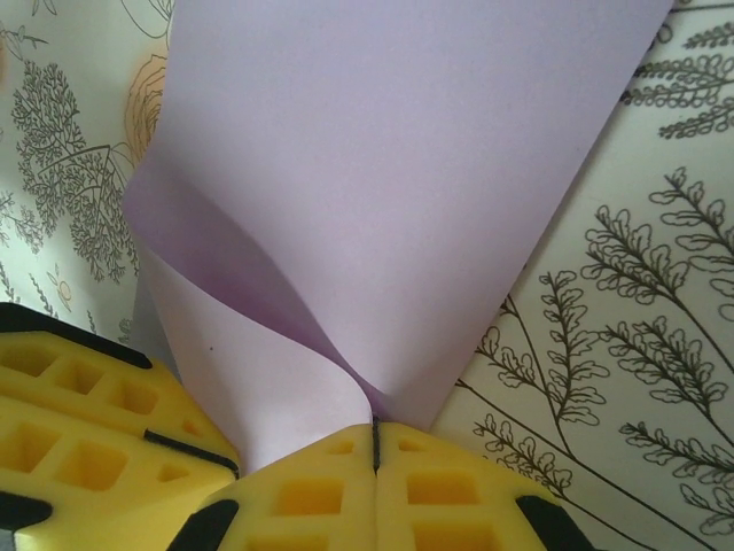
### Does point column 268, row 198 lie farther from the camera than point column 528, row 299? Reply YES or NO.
YES

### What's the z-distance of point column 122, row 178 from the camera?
approximately 131 millimetres

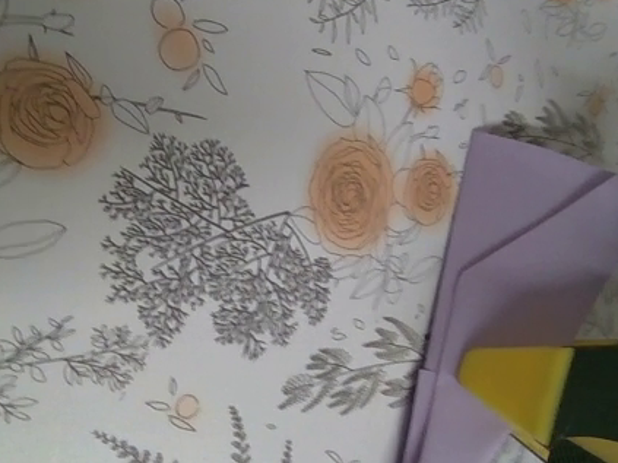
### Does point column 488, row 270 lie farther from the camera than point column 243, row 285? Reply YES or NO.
YES

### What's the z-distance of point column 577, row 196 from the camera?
approximately 272 millimetres

